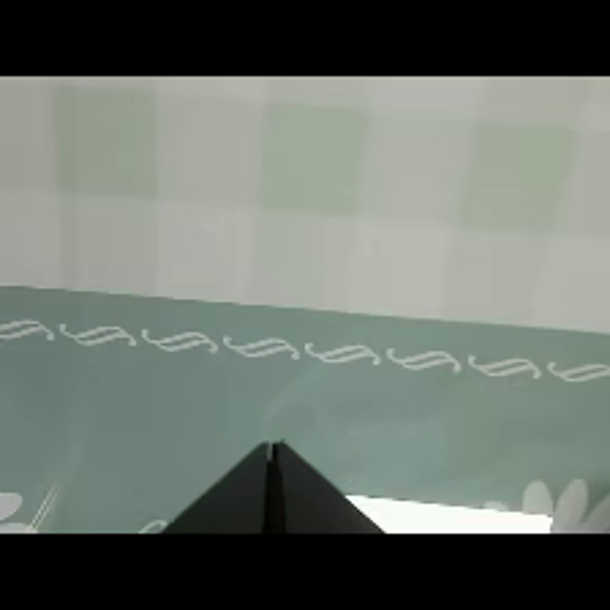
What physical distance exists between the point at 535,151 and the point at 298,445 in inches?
6.48

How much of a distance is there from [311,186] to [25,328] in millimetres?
140

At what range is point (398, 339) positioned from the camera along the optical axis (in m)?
0.281

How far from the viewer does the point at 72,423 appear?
295 mm

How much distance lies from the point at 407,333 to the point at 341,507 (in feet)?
0.491

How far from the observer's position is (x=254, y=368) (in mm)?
286

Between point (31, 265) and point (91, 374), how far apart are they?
2.18 inches

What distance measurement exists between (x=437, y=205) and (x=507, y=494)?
15.2 centimetres

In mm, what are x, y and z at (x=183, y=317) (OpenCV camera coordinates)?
(-36, -10, 277)

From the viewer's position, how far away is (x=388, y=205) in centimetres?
25.8

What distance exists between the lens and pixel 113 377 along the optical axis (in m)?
0.287

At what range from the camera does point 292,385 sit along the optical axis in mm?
289

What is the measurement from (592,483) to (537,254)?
0.123m

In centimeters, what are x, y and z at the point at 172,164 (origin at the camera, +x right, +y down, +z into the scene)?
(-3.7, -7.1, 25.3)

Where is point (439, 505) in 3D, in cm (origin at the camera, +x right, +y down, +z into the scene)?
(8.8, 8.4, 31.4)

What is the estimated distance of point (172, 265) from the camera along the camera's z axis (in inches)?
10.55

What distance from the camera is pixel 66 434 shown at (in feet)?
0.975

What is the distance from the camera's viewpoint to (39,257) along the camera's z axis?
0.875 feet
